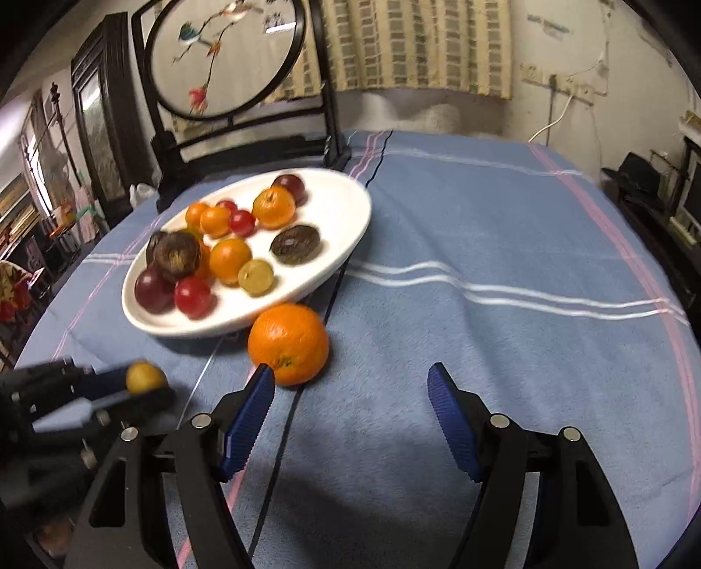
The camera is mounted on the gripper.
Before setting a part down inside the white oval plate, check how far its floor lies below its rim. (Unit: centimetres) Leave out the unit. 3.2
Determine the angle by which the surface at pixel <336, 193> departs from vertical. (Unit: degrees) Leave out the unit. 47
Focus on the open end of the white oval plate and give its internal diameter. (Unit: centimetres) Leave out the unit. 24.4
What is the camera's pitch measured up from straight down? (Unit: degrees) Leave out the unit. 46
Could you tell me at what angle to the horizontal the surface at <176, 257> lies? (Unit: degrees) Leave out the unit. 50
